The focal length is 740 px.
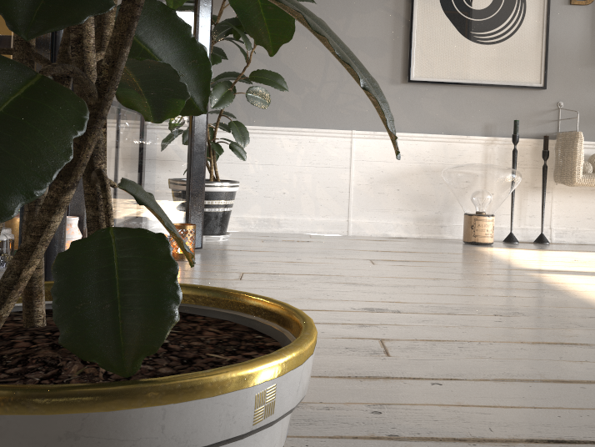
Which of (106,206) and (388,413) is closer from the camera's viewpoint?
(106,206)

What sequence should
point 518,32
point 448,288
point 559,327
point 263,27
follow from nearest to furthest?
point 263,27 → point 559,327 → point 448,288 → point 518,32

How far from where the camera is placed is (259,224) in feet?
13.8

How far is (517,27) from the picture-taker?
413 centimetres

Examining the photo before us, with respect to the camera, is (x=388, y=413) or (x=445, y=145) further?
(x=445, y=145)

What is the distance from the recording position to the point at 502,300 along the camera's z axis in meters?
2.36

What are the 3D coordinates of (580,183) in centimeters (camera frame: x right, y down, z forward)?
(153, -21, 393)

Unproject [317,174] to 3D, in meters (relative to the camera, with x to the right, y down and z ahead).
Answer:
(0.11, -0.28, 4.20)

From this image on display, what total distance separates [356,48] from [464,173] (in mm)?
978

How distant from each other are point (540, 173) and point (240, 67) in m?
1.84

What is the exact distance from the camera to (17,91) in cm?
41

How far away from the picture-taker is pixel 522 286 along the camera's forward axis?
2.65 metres

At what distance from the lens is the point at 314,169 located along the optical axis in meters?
4.20

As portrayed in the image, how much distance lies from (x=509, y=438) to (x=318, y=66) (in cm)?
322

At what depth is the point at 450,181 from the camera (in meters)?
3.89

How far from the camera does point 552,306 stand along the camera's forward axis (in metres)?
2.29

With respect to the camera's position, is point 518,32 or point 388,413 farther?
point 518,32

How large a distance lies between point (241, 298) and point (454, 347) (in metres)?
1.13

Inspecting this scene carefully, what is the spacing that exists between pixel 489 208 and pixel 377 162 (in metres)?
0.70

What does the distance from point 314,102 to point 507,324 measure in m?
2.41

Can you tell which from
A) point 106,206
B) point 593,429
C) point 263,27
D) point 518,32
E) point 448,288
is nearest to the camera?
point 106,206

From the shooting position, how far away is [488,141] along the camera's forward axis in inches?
165

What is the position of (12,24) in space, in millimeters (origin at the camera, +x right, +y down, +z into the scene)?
(-159, -111, 411)
